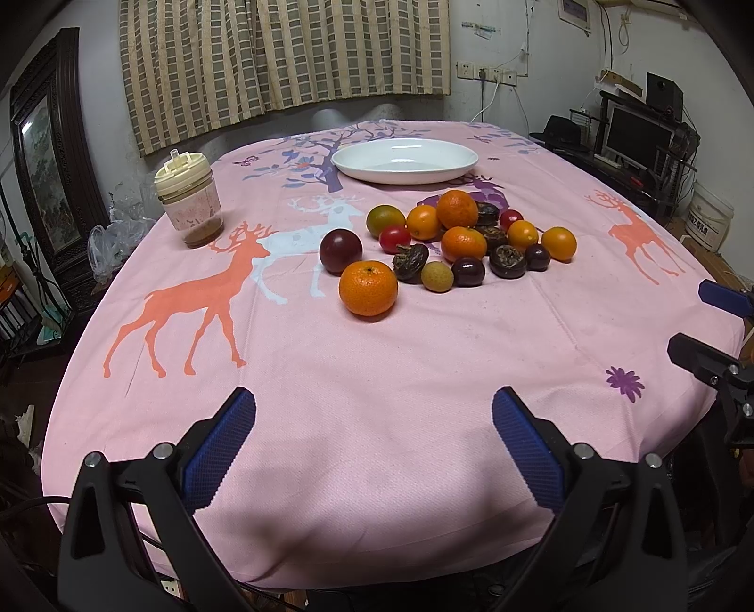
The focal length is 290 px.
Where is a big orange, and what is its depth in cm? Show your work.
Pixel: (367, 287)
Edges: (339, 288), (397, 288)
Span in the image = 397 − 339 = 58 px
Actual span ≈ 4.4 cm
Distance = focal length × actual span ÷ span in the image = 290 × 4.4 ÷ 58 = 22.0 cm
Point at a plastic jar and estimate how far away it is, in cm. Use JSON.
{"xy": [184, 183], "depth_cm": 27.7}
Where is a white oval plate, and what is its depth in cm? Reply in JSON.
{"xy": [391, 160], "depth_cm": 51.1}
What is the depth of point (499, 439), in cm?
13.1
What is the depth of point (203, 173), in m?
0.294
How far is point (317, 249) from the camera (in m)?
0.304
